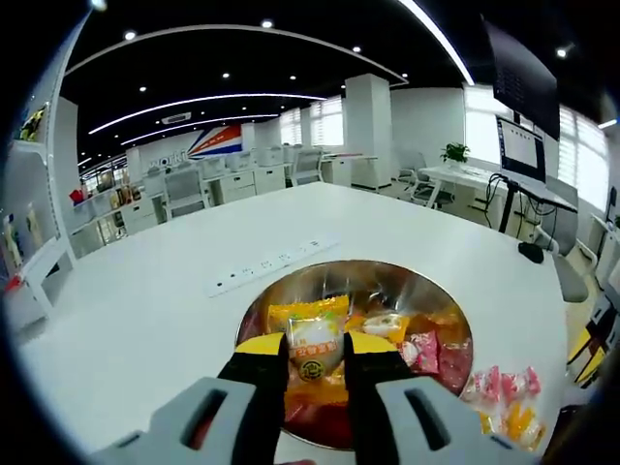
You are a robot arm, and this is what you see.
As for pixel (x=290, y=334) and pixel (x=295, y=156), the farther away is pixel (x=295, y=156).
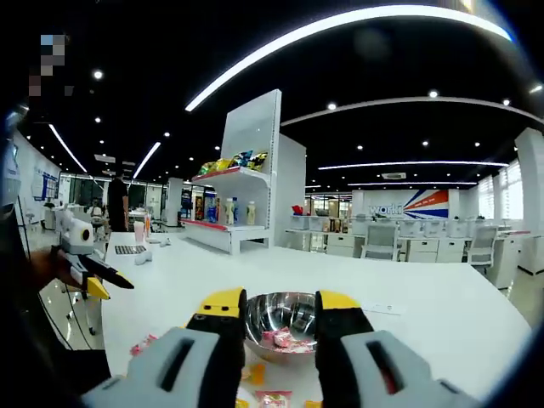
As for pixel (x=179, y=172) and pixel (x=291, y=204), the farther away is pixel (x=179, y=172).
